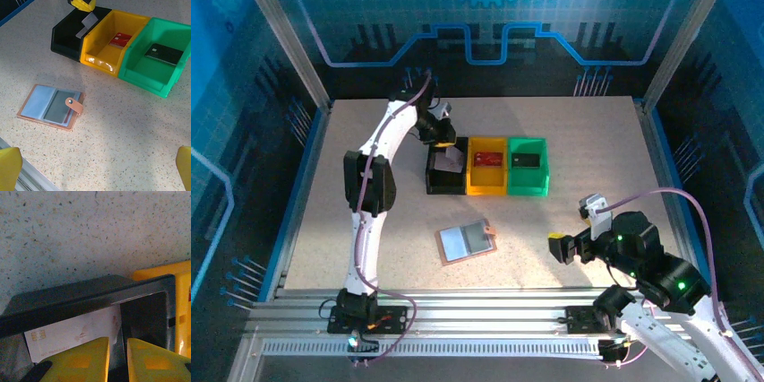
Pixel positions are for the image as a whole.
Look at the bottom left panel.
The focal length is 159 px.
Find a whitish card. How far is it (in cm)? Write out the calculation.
Location: (71, 335)
Edge pixels: (28, 347), (121, 323)
Apparent size = sqrt((121 - 28)**2 + (347 - 323)**2) = 96 px
Physical size ~ 9.3 cm
Distance from the camera = focal length * physical size / apparent size = 159 * 9.3 / 96 = 15.4 cm
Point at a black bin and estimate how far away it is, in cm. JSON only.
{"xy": [87, 296], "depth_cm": 8.7}
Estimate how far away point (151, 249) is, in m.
0.187
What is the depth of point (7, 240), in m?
0.128
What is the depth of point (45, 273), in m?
0.145
